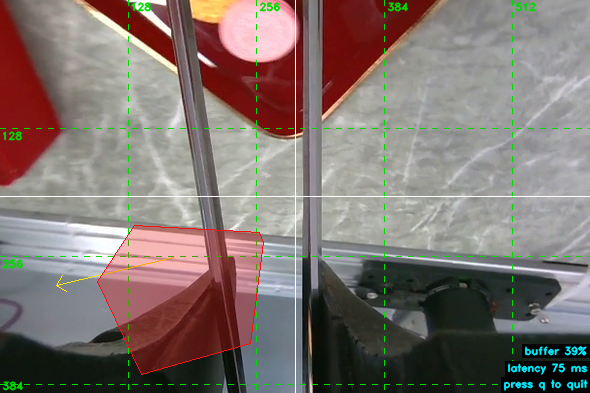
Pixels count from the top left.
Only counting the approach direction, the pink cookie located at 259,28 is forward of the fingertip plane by 0.143 m.
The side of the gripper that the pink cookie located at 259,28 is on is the left.
